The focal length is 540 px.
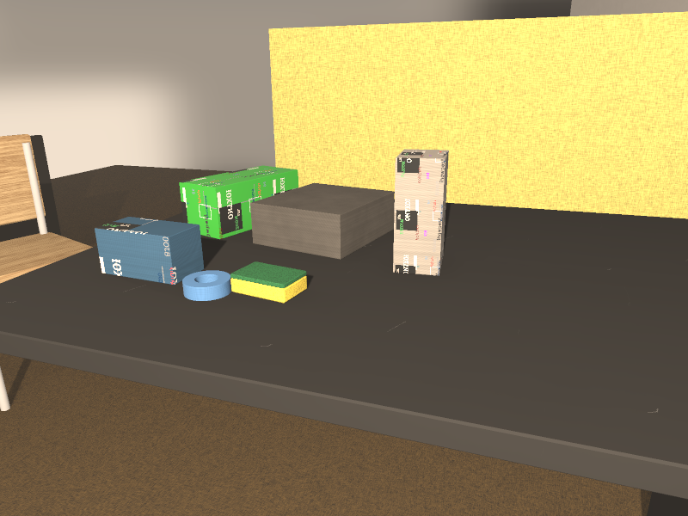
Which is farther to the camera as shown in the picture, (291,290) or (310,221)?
(310,221)

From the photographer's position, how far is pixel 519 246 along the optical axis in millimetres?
893

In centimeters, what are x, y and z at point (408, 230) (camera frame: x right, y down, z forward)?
(9.2, -3.8, 75.5)

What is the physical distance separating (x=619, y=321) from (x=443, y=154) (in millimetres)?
313

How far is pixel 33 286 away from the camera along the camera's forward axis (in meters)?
0.74

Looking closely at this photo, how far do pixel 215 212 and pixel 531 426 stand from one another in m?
0.66

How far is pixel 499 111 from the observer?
1.30 m

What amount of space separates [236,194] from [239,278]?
0.30 m

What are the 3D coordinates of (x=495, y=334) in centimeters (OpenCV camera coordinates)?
(16.8, 8.5, 59.3)

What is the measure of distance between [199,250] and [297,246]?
16.3 centimetres

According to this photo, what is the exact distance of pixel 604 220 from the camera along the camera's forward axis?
104.1 cm

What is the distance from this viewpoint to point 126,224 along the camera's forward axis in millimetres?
785

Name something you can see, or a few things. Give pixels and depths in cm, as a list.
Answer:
- sponge (268, 281): 68.1 cm
- box (322, 219): 83.3 cm

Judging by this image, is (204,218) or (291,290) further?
(204,218)

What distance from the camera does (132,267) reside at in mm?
764

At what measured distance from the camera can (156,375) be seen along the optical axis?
549 millimetres

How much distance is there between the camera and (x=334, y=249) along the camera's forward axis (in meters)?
0.84

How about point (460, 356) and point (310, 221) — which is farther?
point (310, 221)
